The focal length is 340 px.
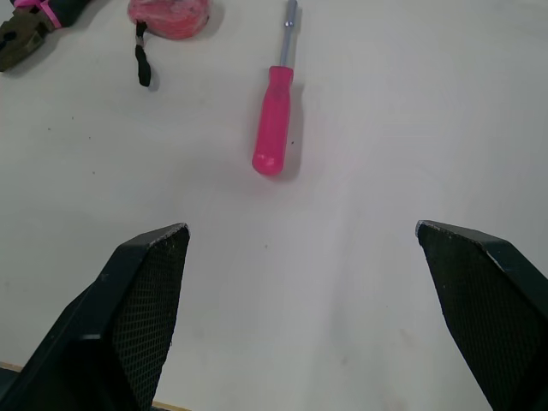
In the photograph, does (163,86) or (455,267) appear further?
(163,86)

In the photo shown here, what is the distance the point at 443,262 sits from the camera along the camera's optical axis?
89 mm

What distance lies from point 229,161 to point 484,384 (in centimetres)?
18.5

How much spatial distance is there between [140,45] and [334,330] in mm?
245

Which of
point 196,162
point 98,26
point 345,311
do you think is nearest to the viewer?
point 345,311

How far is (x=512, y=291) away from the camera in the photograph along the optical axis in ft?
0.209

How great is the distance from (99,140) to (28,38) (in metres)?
0.100

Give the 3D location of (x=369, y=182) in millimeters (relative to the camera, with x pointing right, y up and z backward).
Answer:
(63, 16, -223)

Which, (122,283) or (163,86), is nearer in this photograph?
(122,283)

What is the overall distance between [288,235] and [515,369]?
0.485 feet

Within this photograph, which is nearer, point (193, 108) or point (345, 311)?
point (345, 311)

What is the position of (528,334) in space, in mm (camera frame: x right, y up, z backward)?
(46, -23, -60)

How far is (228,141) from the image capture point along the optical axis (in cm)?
23.2

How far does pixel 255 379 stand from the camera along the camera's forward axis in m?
0.170

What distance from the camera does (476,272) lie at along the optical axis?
0.075m

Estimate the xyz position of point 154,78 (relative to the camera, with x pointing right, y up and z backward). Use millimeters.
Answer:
(-91, 97, -250)

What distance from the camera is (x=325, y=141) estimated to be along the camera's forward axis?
23.5 cm

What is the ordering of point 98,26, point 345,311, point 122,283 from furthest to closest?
point 98,26, point 345,311, point 122,283

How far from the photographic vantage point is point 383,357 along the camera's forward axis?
0.585 ft

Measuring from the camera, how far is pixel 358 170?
22.7 cm

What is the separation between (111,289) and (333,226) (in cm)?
16.1

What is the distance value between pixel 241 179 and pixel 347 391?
0.138 metres

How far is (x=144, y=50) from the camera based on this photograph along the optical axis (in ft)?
0.833
